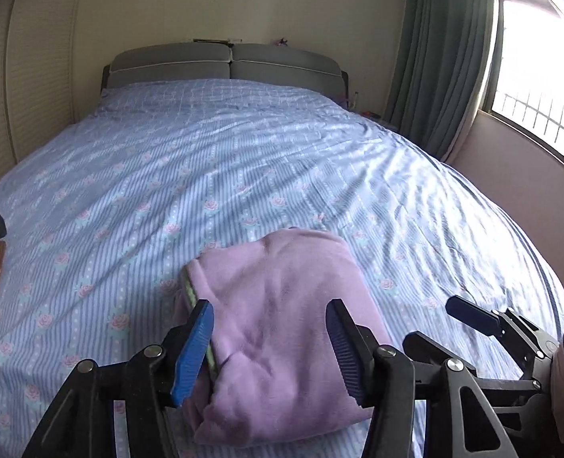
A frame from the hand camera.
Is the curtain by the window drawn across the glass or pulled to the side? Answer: The curtain is pulled to the side, leaving the window uncovered.
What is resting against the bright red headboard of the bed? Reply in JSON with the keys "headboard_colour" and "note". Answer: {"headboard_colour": "grey", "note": "The headboard is grey, not bright red, and the patterned bed cover reaches up to it."}
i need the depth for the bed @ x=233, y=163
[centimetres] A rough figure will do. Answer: 46
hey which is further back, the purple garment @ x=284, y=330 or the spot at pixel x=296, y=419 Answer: purple garment @ x=284, y=330
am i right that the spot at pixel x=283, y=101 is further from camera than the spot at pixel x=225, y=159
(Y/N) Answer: Y.
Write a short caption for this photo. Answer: Black robotic grippers reach toward a folded purple cloth item on a bed with a blue striped, floral cover.
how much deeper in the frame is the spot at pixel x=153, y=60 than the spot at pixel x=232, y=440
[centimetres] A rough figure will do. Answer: 114
